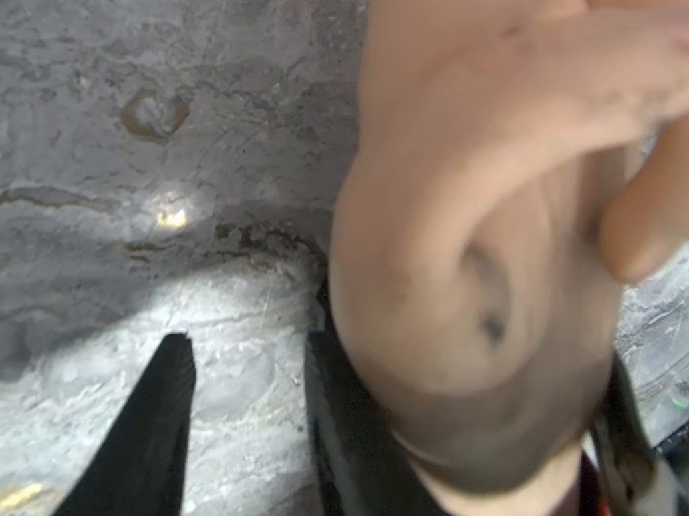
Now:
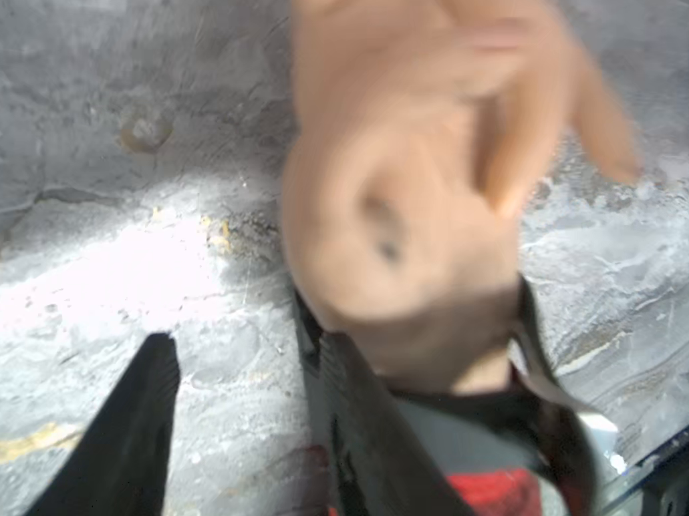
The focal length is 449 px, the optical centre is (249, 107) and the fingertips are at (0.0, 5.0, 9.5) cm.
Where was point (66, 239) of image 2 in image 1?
[39, 253]
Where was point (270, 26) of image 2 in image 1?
out of view
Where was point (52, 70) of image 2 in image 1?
[28, 20]
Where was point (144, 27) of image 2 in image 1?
out of view
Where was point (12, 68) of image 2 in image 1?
out of view
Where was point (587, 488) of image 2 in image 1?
out of view
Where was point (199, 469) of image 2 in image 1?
out of view
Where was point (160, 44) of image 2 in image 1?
out of view
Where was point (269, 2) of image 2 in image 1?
out of view
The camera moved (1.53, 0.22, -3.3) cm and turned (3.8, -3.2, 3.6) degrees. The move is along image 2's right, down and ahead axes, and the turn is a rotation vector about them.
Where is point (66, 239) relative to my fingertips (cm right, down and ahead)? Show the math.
Match in image 1: (39, 253)
Lens distortion: small
Corrected for the turn = (39, 253) rotated by (-3.8, 3.2, -3.6) degrees = (74, 295)
Disparity in y = 295 − 239 = 56 px
Pixels from centre = 295 − 107 = 188 px
Depth = (focal length × move down − pixels from centre × move ahead) ÷ disparity = (449 × 0.22 − 188 × (-3.3)) ÷ 56 = (98.78 − (-620.4)) ÷ 56 = 719.18 ÷ 56 = 12.8 cm
Right of the camera ≈ -5.2 cm
Down from the camera ≈ 3.5 cm
Offset = (right, down, depth) − fingertips = (-5.2, 3.5, 12.8) − (0.0, 5.0, 9.5) = (-5.2, -1.5, 3.3) cm
If I closed now, would that point be between the fingertips? no
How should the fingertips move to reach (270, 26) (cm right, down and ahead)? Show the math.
Match in image 1: out of view, so can't triangulate
Depth by eye ≈ 13.8 cm
Right of the camera ≈ 0.6 cm
Down from the camera ≈ -2.3 cm
Offset = (right, down, depth) − fingertips = (0.6, -2.3, 13.8) − (0.0, 5.0, 9.5) = (0.6, -7.3, 4.3) cm
If I closed now, would that point be between the fingertips? no
